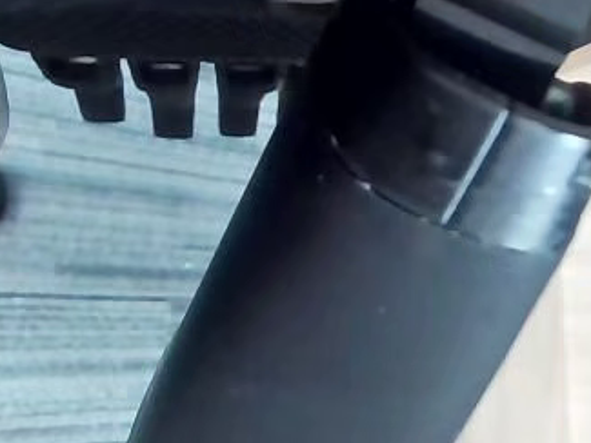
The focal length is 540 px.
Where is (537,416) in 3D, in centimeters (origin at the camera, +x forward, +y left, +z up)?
(64.1, -26.8, -21.9)

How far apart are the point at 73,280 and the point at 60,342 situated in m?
0.05

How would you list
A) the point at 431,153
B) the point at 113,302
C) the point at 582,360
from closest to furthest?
the point at 431,153
the point at 113,302
the point at 582,360

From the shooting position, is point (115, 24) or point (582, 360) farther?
point (582, 360)

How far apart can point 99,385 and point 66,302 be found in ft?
0.25

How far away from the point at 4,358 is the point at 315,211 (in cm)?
44.1

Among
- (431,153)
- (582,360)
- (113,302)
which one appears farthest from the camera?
(582,360)

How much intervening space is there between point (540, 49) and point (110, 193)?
458 mm

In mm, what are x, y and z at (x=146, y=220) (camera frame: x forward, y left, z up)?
(485, 136, 1)

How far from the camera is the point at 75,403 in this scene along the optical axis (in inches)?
17.27

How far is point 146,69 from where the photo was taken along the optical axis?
0.427 ft

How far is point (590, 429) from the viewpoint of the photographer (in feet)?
2.12

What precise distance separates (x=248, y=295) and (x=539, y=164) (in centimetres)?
3.0

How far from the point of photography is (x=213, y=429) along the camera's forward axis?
6.0 cm

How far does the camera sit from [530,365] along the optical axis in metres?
0.65

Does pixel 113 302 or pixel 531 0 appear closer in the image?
pixel 531 0

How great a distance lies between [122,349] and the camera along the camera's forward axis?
1.520 ft

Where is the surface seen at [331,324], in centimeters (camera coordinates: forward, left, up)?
(5.5, -0.3, -1.0)

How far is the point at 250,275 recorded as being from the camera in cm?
5.8

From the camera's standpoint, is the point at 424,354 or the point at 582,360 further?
the point at 582,360

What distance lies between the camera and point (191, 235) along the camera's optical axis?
0.51m

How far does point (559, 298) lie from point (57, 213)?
1.891ft

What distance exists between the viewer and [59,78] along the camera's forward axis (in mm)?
130
